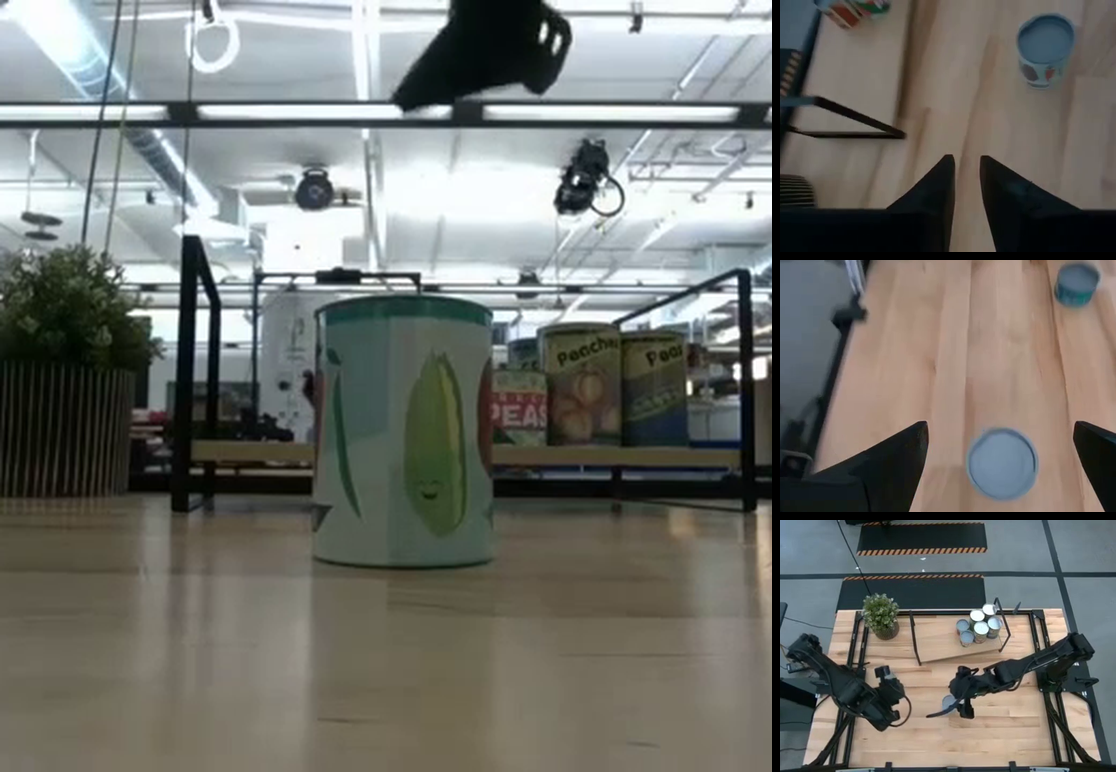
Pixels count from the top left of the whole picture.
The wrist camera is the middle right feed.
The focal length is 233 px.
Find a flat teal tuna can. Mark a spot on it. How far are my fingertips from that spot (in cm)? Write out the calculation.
Where the fingertips would meet: at (1006, 430), depth ~ 10.9 cm
Flat teal tuna can: at (1077, 284), depth ~ 35.3 cm
Ahead = object depth - fingertip depth = 35.3 - 10.9 = 24.4 cm
Right of the fingertips ~ 13.3 cm
Down from the fingertips ~ -18.2 cm
Distance = sqrt(ahead**2 + right**2 + down**2) = sqrt(24.4**2 + 13.3**2 + (-18.2)**2) = 33.2 cm
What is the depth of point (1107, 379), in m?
0.320
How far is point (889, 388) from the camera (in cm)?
33.7
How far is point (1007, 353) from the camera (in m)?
0.347
